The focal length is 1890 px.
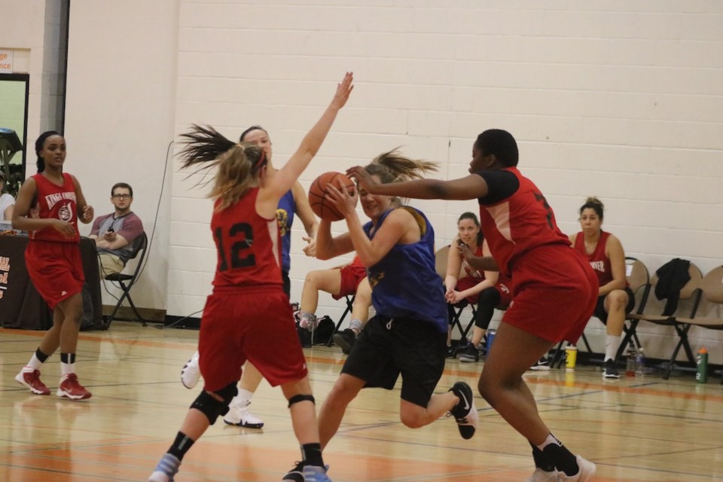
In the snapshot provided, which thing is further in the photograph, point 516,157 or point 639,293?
point 639,293

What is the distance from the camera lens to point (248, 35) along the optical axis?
21773 mm

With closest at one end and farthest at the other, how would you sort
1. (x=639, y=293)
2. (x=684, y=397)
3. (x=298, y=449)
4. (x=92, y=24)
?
1. (x=298, y=449)
2. (x=684, y=397)
3. (x=639, y=293)
4. (x=92, y=24)

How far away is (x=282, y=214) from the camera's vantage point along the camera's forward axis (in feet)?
35.6

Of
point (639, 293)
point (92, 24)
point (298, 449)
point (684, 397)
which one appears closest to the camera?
point (298, 449)

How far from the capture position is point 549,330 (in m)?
7.89

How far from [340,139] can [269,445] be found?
11.8m

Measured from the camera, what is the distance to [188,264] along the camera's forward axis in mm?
22168

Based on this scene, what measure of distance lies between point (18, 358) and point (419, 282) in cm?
786

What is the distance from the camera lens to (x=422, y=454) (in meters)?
9.44

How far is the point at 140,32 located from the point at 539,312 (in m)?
15.6

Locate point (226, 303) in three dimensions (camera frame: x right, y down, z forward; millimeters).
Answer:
(-508, 233, 7112)

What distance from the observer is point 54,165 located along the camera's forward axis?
12.3 metres

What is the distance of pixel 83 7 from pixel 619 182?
7.26 metres

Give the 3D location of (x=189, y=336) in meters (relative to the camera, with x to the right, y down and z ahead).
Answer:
(-1.88, 1.04, 20.71)

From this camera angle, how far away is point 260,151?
24.5ft

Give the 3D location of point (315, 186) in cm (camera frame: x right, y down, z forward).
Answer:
(-19, -23, 792)

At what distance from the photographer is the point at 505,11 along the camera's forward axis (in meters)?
20.2

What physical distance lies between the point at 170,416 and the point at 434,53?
10.3 metres

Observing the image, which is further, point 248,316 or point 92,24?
point 92,24

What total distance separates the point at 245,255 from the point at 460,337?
13.6 m

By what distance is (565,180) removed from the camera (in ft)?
65.6

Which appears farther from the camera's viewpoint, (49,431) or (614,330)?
(614,330)
